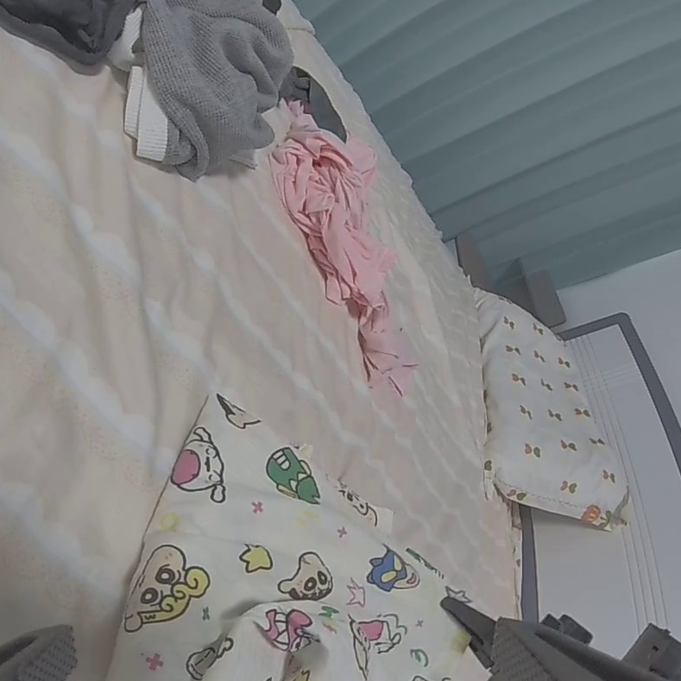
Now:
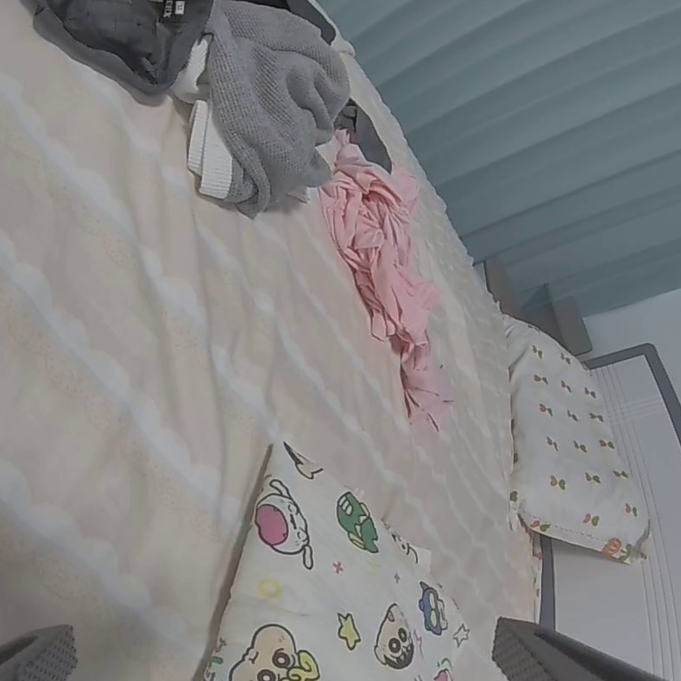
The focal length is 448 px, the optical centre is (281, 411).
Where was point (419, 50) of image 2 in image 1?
[382, 27]
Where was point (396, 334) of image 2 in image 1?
[352, 297]
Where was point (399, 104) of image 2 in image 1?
[362, 82]
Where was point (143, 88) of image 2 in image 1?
[80, 58]
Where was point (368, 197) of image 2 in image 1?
[318, 162]
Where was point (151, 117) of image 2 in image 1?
[88, 85]
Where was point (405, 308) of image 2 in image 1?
[359, 271]
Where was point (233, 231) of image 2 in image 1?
[172, 192]
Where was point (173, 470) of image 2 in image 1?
[103, 419]
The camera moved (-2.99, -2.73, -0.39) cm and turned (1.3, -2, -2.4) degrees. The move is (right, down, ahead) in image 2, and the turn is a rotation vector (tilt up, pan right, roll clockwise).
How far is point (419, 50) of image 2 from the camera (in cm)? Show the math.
In image 1: (382, 27)
Lens distortion: too large to triangulate
Estimated depth ≈ 107.8 cm
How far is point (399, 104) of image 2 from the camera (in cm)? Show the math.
In image 1: (362, 82)
Lens distortion: too large to triangulate
Estimated depth ≈ 121.9 cm
